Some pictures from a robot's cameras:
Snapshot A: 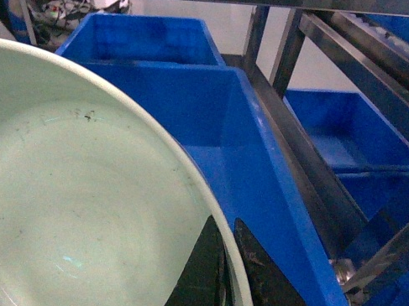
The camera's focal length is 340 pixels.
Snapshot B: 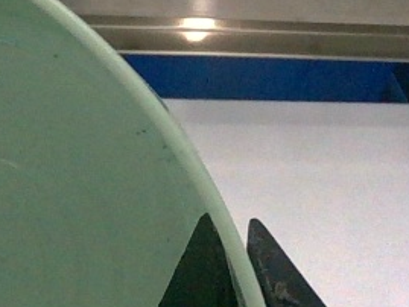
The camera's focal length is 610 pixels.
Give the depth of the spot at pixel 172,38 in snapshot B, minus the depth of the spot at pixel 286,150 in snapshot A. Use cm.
-32.6
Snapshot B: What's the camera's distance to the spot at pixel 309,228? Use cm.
45.3
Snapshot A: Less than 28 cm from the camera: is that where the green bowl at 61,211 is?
yes
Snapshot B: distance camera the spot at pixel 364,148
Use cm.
50.9
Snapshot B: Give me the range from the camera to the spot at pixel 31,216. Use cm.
11.0
